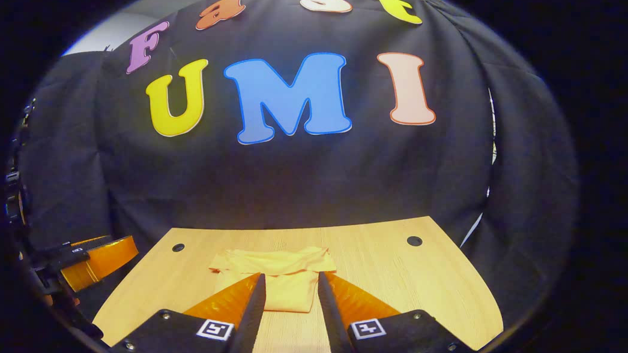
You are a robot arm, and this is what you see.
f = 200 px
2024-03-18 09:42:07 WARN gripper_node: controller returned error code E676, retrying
Operator: Tell me the distance from the viewpoint to the shirt near <274, 279>. Tell me briefly.
Robot: Somewhere near 0.41 m.
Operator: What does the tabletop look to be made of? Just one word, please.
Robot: Wood.
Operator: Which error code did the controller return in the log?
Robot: Error code E676.
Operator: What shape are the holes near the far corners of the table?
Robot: They are round.
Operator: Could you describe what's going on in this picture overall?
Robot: A two-fingered gripper reaches over a light wooden table toward a piece of yellow fabric. Behind the table hangs a dark cloth decorated with large colourful letters, and another gripper-like device with an orange part is visible at the left.
